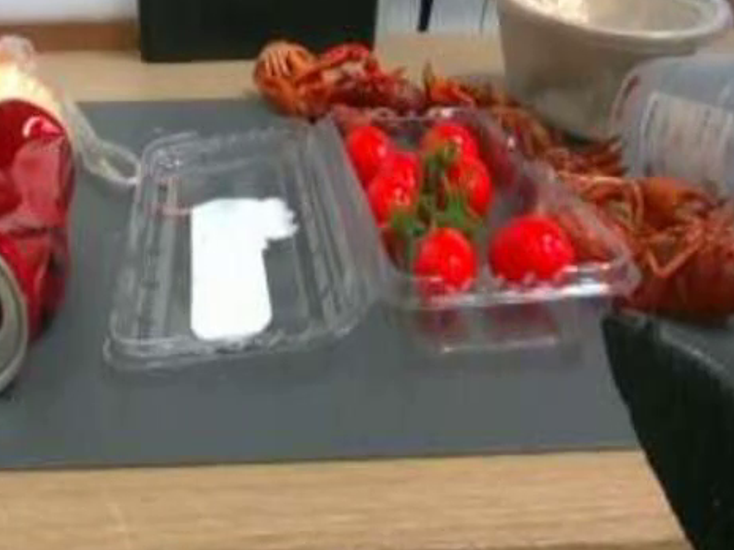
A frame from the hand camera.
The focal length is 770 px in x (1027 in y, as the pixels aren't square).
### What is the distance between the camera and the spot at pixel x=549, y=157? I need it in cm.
Close to 44.8 centimetres.

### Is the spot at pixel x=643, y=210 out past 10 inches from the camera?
Yes

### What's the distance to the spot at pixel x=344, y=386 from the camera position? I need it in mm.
Depth: 296 millimetres.

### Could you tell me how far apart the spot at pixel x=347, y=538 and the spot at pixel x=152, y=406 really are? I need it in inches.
It comes to 3.4 inches.

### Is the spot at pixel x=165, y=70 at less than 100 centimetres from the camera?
Yes

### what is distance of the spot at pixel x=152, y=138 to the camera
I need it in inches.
It's about 21.1 inches away.

